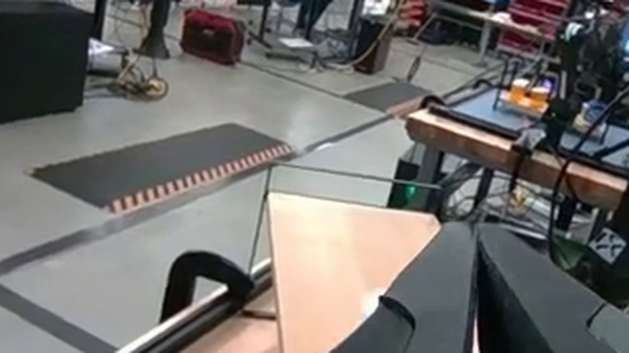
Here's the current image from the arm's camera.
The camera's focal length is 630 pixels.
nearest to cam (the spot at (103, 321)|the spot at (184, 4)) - The spot at (103, 321).
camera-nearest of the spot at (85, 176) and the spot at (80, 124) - The spot at (85, 176).
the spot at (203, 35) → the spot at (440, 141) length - 4.05m.
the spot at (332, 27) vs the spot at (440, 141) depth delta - 4.32m.
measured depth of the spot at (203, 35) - 5.46m.
